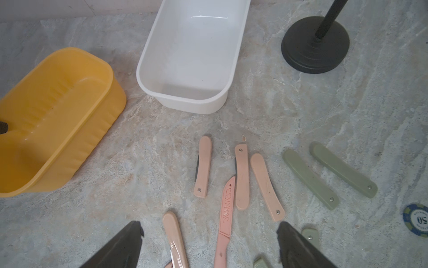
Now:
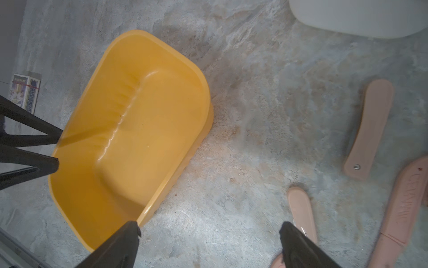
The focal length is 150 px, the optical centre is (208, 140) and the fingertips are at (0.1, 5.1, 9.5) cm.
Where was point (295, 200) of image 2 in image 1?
[167, 222]
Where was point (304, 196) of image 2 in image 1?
[172, 217]
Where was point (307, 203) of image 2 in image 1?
[174, 222]
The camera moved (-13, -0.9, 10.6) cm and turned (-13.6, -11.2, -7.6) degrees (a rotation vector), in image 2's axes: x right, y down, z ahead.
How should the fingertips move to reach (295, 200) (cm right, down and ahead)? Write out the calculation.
Match in image 1: (167, 222)
Lens distortion: small
Without the rotation = (167, 222) rotated by (13.6, 11.2, 7.6) degrees = (193, 175)
Shift in x = 193 - 295 = -102 px
Pixels from centre = 193 - 208 = -15 px
Depth = (focal length * move right - pixels from centre * move ahead) / shift = (150 * (-13) - (-15) * 10.6) / (-102) = (-1950 - (-159)) / (-102) = -1791 / (-102) = 17.6 cm
Right of the camera ~ 10.2 cm
Down from the camera ~ 6.5 cm
From the fingertips = (right, down, depth) - fingertips = (10.2, 6.5, 17.6) - (0.1, 5.1, 9.5) = (10.1, 1.4, 8.1) cm
Is that point where the fingertips would close? no
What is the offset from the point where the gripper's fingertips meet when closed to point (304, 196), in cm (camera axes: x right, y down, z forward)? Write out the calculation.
Match in image 1: (172, 217)
Lens distortion: small
Without the rotation = (172, 217) rotated by (13.6, 11.2, 7.6) degrees = (197, 172)
Shift in x = 197 - 304 = -107 px
Pixels from centre = 197 - 208 = -11 px
Depth = (focal length * move right - pixels from centre * move ahead) / shift = (150 * (-13) - (-11) * 10.6) / (-107) = (-1950 - (-116.6)) / (-107) = -1833.4 / (-107) = 17.1 cm
Right of the camera ~ 10.9 cm
Down from the camera ~ 5.9 cm
From the fingertips = (right, down, depth) - fingertips = (10.9, 5.9, 17.1) - (0.1, 5.1, 9.5) = (10.8, 0.8, 7.6) cm
Is that point where the fingertips would close? no
